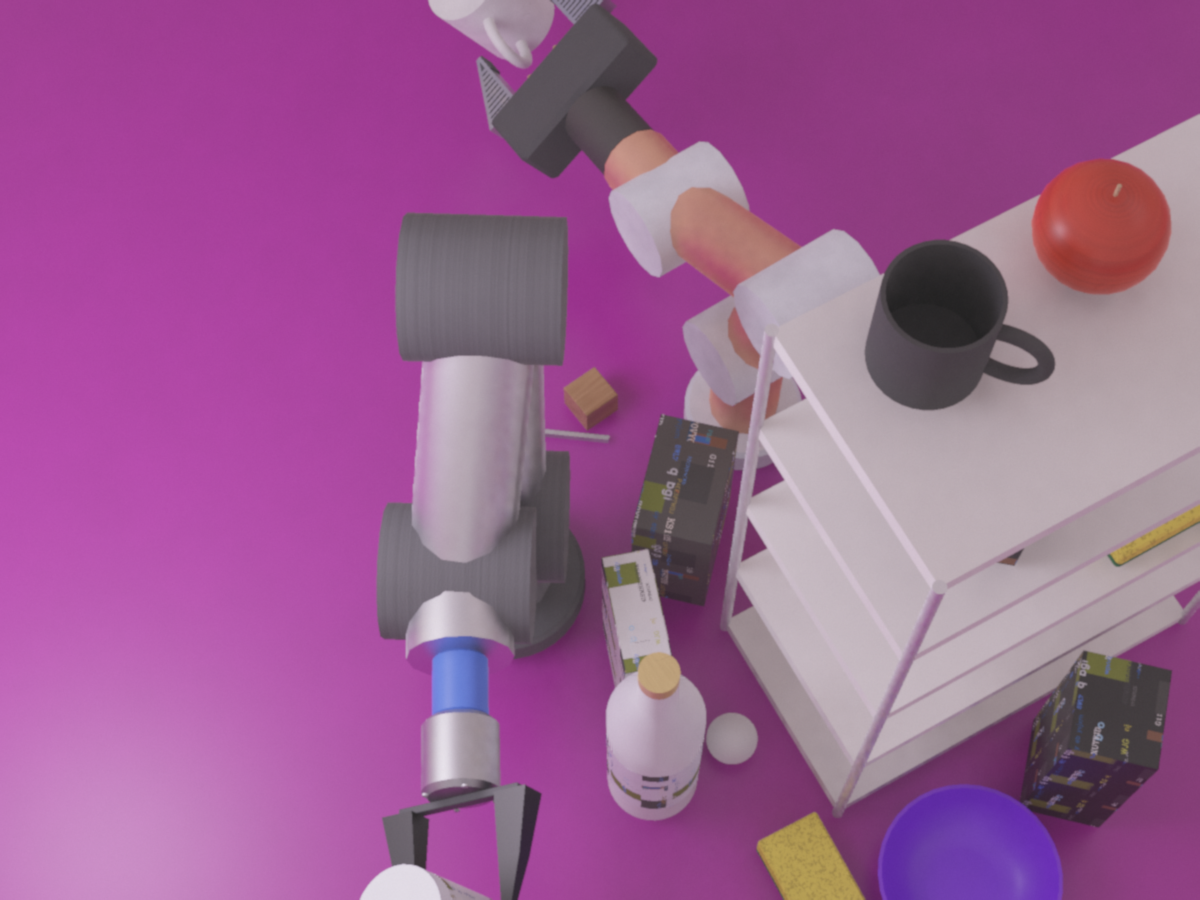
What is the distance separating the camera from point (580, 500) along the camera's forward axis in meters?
1.76

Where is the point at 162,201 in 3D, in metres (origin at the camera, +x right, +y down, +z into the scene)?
(-0.420, -0.238, 1.889)

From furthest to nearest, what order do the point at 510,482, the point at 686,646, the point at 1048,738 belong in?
the point at 686,646, the point at 1048,738, the point at 510,482

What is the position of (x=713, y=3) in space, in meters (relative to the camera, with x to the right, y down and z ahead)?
(0.114, -0.447, 1.973)

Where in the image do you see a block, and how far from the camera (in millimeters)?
(590,398), 1765 millimeters

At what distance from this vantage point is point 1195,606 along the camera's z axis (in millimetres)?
1668

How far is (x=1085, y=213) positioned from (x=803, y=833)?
66.9 centimetres

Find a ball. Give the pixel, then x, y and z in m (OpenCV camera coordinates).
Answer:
(731, 738), at (0.109, 0.239, 1.633)

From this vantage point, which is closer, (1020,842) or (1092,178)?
(1092,178)

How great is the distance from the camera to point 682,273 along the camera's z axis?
72.96 inches

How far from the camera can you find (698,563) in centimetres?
162.7

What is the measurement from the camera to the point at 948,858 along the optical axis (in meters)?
1.63

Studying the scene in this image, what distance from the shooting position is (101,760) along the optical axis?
1674 millimetres

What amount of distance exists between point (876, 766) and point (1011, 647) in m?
0.28

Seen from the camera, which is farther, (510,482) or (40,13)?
(40,13)

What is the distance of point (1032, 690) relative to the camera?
1.68 metres

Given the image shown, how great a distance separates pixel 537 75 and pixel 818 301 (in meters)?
0.41

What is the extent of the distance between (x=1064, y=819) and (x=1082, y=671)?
0.694 feet

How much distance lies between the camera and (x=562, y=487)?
5.017 feet
